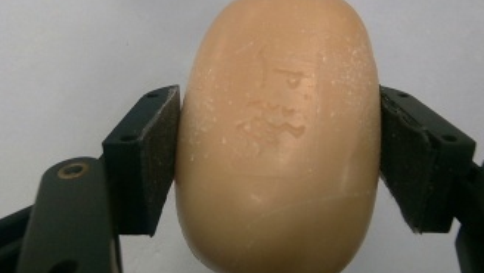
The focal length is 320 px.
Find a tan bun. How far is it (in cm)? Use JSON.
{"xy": [278, 139], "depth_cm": 7.9}
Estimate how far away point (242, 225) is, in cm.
7.6
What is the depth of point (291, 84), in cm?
8.2
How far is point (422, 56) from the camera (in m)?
0.181
